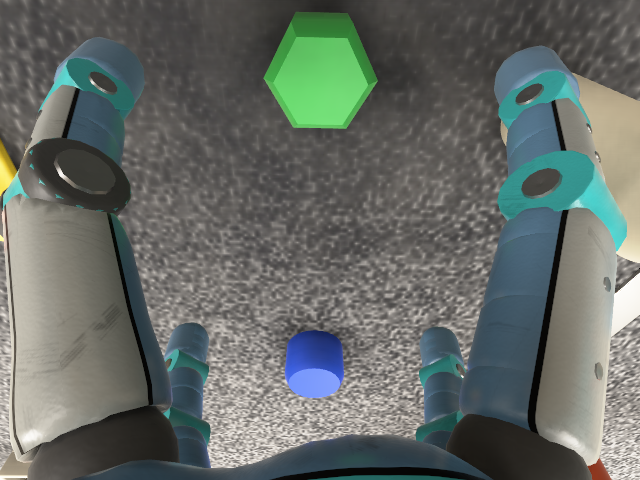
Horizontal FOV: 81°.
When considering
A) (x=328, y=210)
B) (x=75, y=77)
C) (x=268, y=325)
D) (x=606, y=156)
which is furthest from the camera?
(x=268, y=325)

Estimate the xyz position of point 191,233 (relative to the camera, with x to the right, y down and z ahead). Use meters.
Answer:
(-0.071, -0.004, 0.207)

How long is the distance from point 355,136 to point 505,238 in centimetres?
12.4

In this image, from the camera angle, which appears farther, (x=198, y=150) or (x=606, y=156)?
(x=198, y=150)

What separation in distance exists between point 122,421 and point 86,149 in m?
0.044

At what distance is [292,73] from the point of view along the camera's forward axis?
0.404ft

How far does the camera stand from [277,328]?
0.255 meters

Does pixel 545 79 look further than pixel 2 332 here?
No

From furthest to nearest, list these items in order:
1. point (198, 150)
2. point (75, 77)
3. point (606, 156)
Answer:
point (198, 150) → point (606, 156) → point (75, 77)

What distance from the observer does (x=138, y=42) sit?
150 mm

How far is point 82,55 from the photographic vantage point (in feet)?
0.258

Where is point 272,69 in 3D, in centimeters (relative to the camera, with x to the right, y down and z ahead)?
(-1.6, -5.8, 12.6)

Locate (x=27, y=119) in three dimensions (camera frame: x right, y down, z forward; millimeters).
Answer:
(-133, -55, 169)

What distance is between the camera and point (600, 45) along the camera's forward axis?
15.1cm

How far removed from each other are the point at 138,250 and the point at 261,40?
0.442 ft

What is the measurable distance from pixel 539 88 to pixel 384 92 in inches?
3.67

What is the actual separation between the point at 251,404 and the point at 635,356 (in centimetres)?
29.7

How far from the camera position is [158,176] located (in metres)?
0.186

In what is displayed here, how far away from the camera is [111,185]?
61mm

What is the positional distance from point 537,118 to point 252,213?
150 mm

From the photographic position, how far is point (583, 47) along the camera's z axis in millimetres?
151

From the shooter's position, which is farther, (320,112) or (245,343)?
(245,343)

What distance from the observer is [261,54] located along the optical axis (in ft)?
0.501
